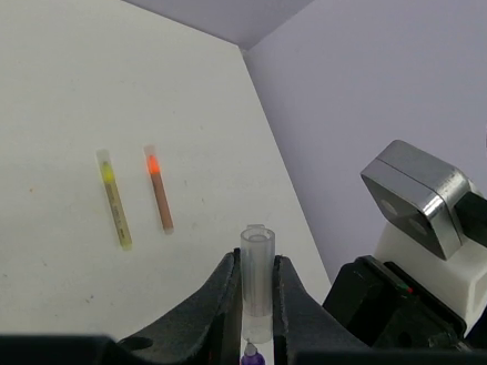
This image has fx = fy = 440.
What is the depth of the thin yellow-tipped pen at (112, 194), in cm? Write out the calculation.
True size ≈ 12.2 cm
Edge pixels: (100, 150), (128, 248)
Size in the image = √((128 − 100)² + (248 − 150)²) = 102 px
Distance from the camera = focal length × true size / size in the image = 440 × 12.2 / 102 = 52.6 cm
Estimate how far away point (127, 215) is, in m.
0.503
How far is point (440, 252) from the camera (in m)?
0.184
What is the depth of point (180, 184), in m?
0.595
